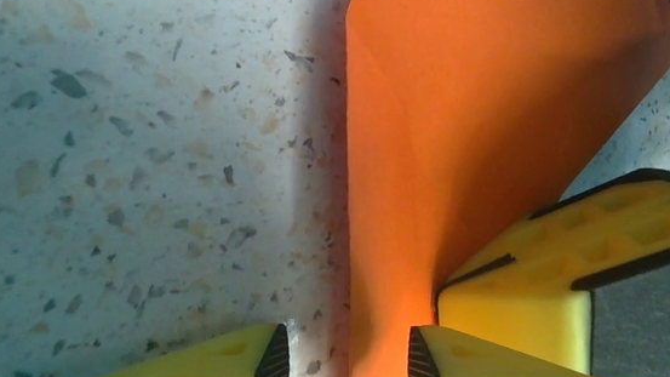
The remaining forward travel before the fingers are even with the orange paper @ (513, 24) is 62 mm.
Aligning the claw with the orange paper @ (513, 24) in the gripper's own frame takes 43 mm right and 52 mm up.
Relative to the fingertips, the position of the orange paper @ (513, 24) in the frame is higher.
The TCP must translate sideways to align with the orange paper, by 43 mm right.
